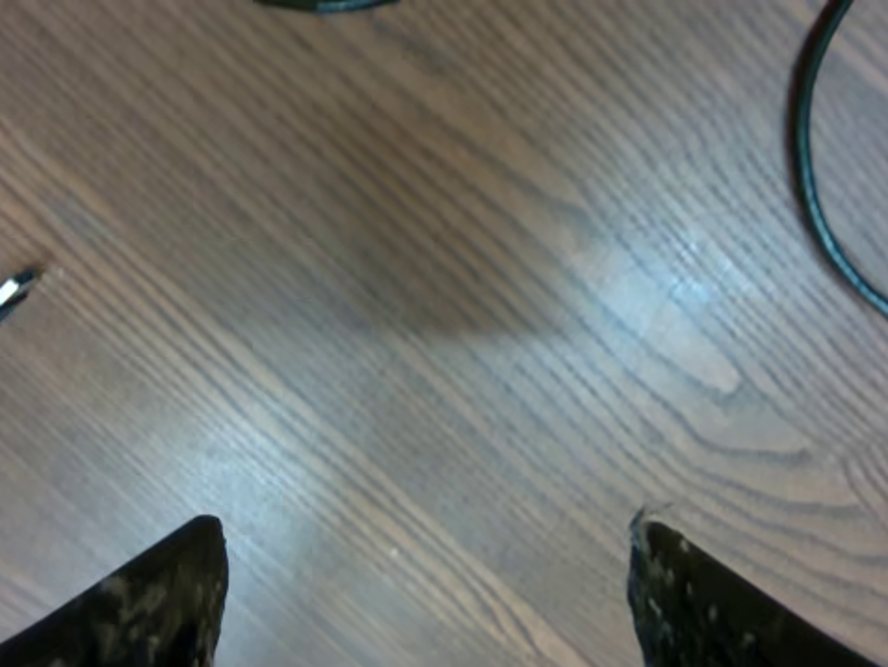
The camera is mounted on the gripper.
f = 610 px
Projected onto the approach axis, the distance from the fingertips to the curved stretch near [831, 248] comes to 0.119 metres.
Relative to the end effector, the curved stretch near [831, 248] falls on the right.
